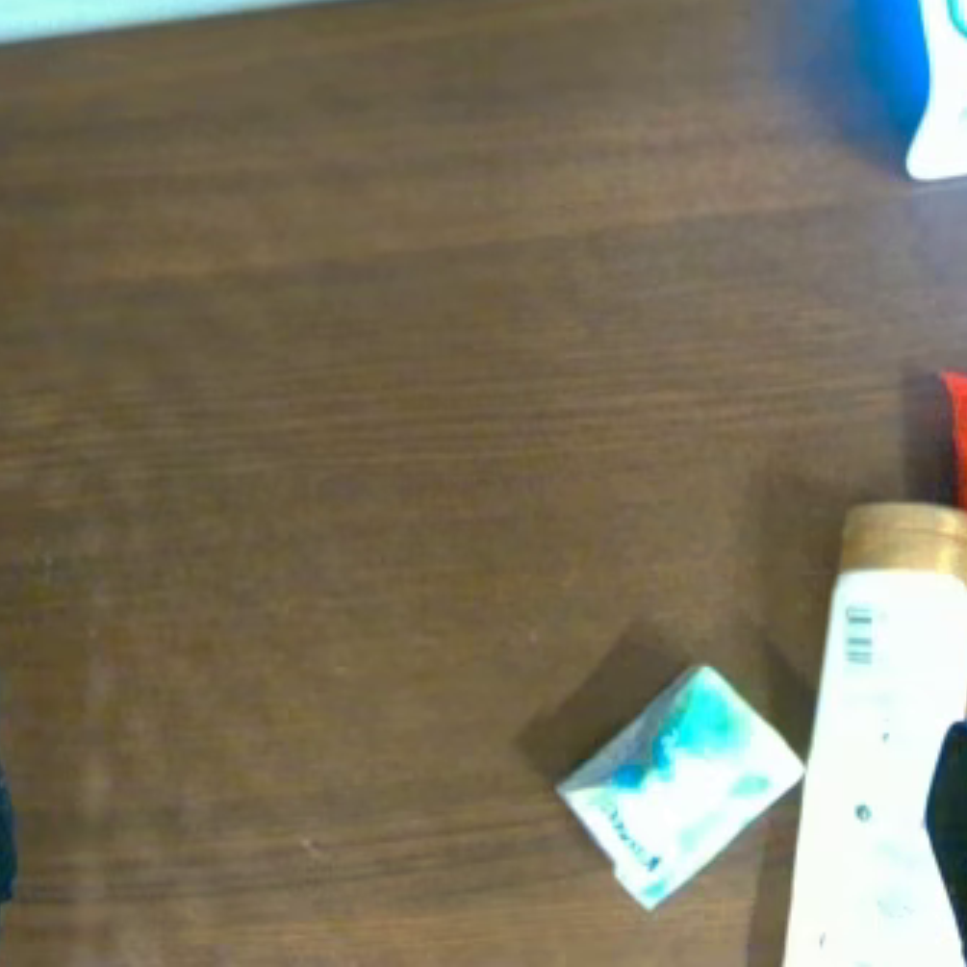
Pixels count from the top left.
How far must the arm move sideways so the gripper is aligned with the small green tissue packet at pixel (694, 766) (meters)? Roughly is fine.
Maybe 0.08 meters right.
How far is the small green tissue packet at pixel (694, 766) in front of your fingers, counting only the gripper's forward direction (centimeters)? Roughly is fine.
About 18 centimeters.
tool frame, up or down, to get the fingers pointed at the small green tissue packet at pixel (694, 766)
Move the gripper down.
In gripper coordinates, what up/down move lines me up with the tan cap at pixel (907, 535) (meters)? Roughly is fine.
Move 0.11 meters down.
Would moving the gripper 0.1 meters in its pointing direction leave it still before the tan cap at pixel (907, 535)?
Yes.
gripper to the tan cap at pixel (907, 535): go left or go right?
right
